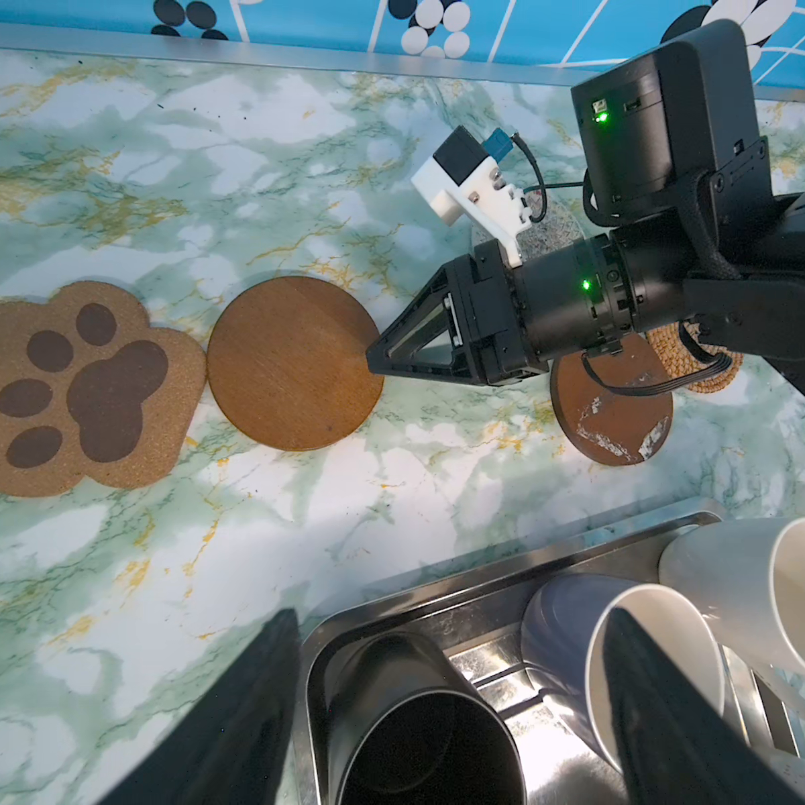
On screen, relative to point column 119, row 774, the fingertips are higher.
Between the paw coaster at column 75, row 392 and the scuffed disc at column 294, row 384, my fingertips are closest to the scuffed disc.
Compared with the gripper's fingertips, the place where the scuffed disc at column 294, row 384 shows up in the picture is higher.
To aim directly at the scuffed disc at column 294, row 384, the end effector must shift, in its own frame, down.
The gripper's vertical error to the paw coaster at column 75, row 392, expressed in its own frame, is 3.5 cm down.
